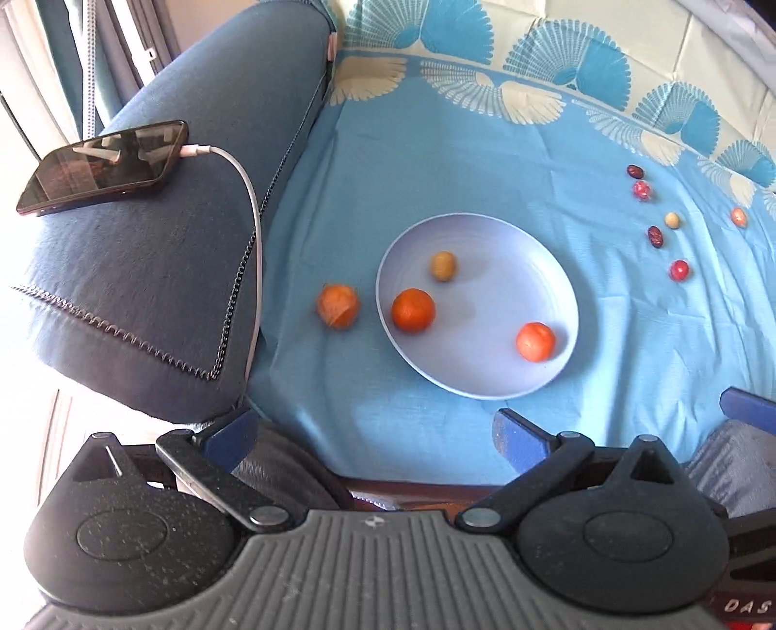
- Asked to hand over the left-hand one of the two as seen in the picture, which would you give, the orange fruit at (413, 311) or the phone? Answer in JSON.
- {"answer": "the phone"}
- If you counted objects on each side of the photo's vertical midline, which side's count, right or left, would leave out the phone? Answer in JSON.
- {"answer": "right"}
- Dragging the pale blue plate at (508, 283) to the left in the image: away from the centre or toward the centre? Answer in JSON.
- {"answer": "toward the centre"}
- With y measured downward from the top of the image, whose center has the higher y number, the phone or the orange fruit at (413, 311)? Answer in JSON.
- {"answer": "the orange fruit"}
